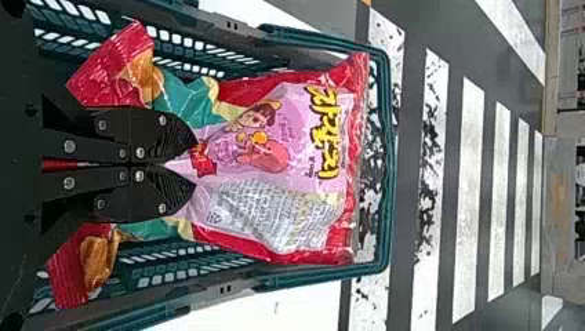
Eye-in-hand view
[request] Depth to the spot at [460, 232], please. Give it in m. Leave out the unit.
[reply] 2.73
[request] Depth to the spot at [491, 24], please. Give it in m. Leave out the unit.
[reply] 3.26
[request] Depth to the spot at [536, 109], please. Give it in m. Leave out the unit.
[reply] 4.56
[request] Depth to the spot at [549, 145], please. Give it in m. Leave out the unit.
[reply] 4.98
